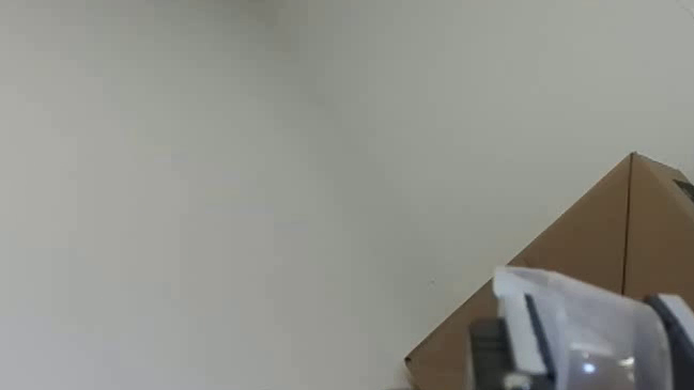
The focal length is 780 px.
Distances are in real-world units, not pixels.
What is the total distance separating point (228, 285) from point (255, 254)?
10.3 centimetres

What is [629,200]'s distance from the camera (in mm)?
1048

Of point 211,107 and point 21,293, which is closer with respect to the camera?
point 21,293

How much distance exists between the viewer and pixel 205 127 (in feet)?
4.676

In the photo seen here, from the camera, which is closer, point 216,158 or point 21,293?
point 21,293

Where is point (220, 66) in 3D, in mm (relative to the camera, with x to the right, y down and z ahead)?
(-242, -249, 1608)

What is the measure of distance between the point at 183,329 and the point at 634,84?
785mm

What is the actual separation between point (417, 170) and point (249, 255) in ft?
1.443

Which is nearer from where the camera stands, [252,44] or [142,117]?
[142,117]

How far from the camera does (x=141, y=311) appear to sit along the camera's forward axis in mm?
1033

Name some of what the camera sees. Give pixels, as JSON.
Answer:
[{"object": "jar", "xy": [612, 385]}]

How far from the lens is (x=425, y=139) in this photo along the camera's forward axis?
1.536 m

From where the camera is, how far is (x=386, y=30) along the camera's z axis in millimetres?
1617

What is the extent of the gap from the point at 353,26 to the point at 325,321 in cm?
70.7

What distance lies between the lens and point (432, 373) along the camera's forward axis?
1.270 metres

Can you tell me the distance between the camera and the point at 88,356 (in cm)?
93.8

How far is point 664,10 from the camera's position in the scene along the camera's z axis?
120.7 centimetres

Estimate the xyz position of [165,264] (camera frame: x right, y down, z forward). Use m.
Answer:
(-0.249, 0.098, 1.124)
